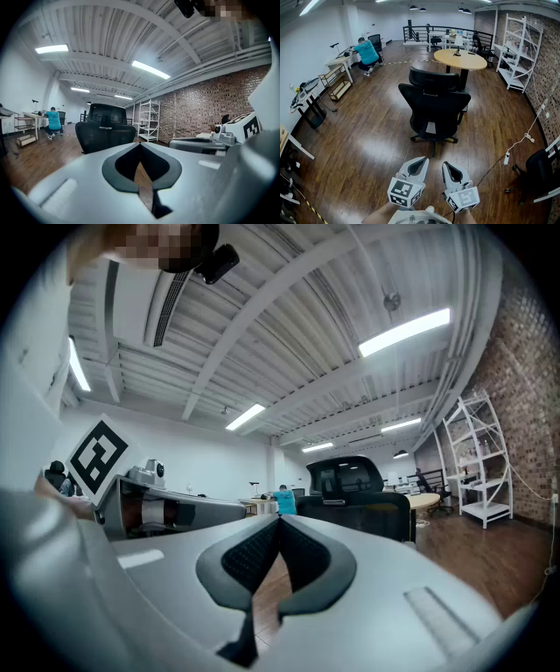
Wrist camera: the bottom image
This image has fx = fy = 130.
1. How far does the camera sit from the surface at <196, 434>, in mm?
It's 3167 mm away.
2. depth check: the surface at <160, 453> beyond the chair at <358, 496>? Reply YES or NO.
YES
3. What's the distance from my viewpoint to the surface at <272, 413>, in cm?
Approximately 315.0 cm.
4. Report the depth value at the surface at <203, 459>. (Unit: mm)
That's 3216 mm.
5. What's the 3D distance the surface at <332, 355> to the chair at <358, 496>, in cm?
Approximately 230.0 cm.
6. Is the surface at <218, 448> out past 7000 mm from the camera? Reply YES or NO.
NO
